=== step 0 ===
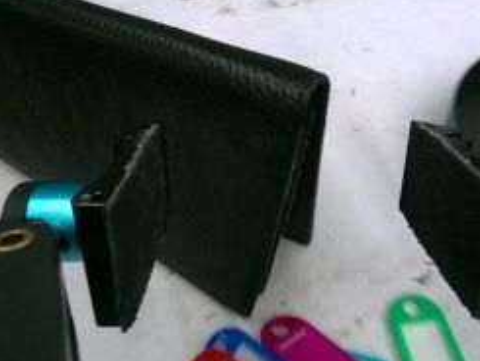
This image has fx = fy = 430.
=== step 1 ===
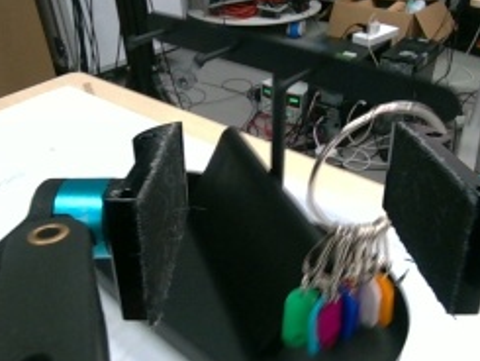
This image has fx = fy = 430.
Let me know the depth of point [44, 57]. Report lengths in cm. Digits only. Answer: 200.8
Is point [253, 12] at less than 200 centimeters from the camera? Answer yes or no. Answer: no
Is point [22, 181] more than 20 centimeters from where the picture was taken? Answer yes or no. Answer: yes
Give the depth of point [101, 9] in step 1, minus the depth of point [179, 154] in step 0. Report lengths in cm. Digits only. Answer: 167.8
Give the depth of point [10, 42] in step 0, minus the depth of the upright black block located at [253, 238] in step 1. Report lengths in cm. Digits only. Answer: -15.0
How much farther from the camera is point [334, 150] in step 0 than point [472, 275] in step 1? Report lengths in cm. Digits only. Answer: 14.5
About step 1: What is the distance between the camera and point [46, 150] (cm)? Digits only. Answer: 55.9
